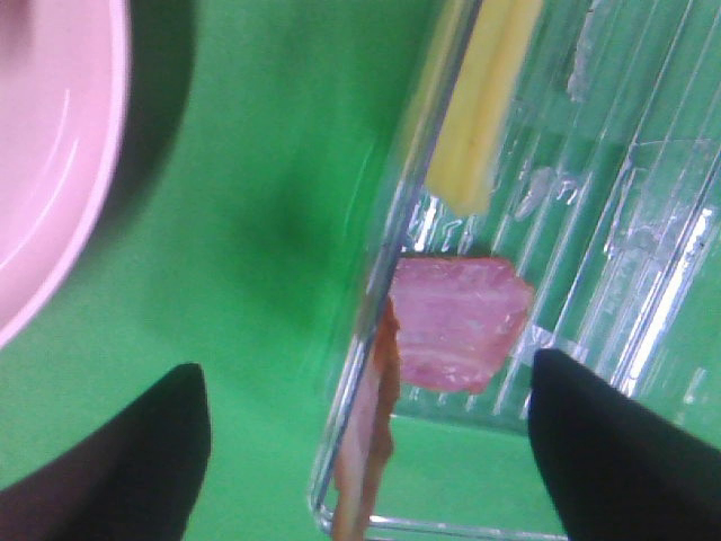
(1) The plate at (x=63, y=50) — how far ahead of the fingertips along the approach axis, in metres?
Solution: 0.051 metres.
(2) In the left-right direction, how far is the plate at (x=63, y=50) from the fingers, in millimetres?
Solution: Left: 73 millimetres.
